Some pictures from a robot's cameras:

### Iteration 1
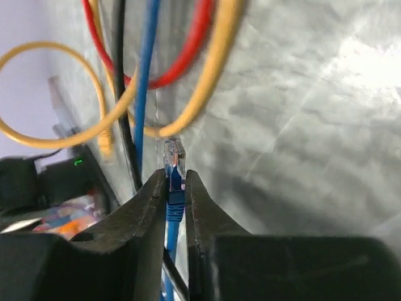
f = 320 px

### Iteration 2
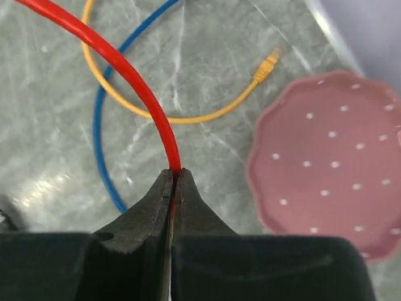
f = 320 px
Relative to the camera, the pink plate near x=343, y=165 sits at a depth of 334mm.
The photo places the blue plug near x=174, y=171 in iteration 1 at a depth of 121mm.
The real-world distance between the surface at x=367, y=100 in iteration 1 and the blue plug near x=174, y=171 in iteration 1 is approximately 69mm.
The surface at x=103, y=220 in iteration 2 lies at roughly 304mm from the camera.
